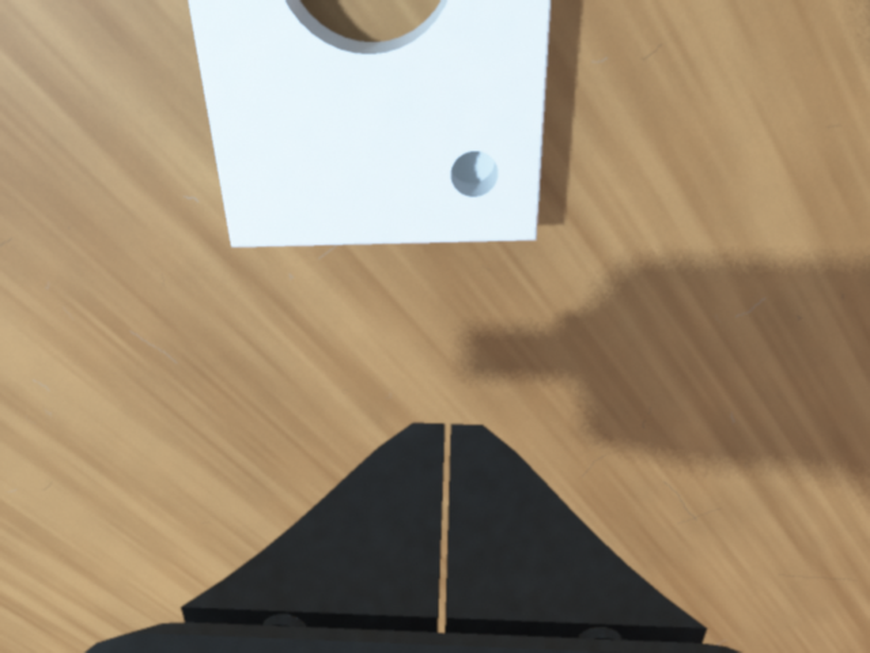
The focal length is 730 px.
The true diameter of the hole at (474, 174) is 1.0 centimeters.
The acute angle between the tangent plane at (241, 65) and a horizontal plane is 0°.
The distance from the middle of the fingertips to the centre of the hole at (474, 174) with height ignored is 3.7 centimeters.
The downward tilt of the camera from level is 59°.
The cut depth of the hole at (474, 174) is 0.9 centimeters.
